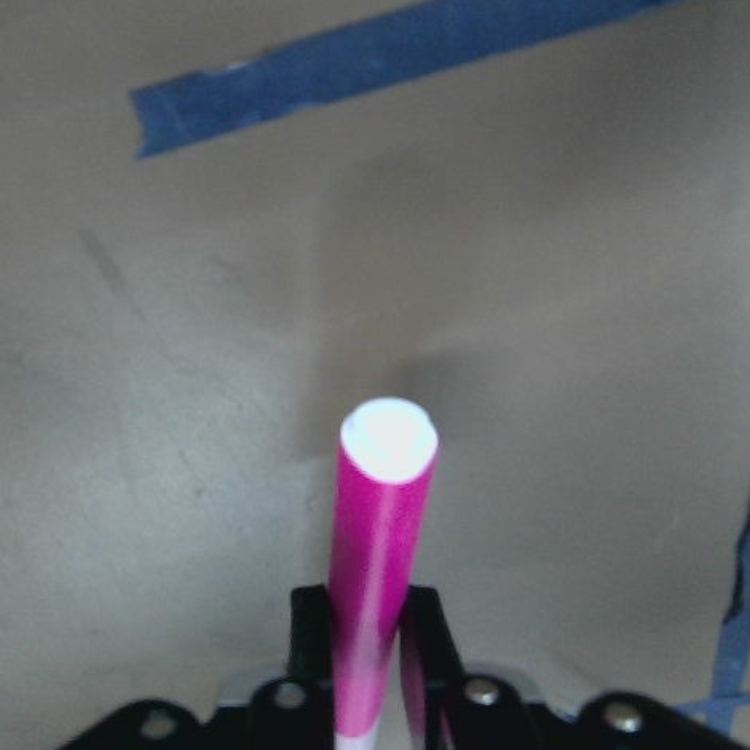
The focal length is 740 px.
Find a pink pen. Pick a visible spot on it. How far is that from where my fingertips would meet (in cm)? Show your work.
Where the fingertips would meet: at (365, 639), depth: about 16.0 cm
Pink pen: at (390, 438), depth: about 11.1 cm
Ahead = object depth - fingertip depth = 11.1 - 16.0 = -4.9 cm
Right of the fingertips: about 0.0 cm
Down from the fingertips: about -4.9 cm
Total distance = sqrt(ahead^2 + right^2 + down^2) = sqrt((-4.9)^2 + 0.0^2 + (-4.9)^2) = 6.9 cm
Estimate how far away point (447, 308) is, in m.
0.135
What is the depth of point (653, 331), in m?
0.141
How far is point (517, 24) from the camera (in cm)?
10.4
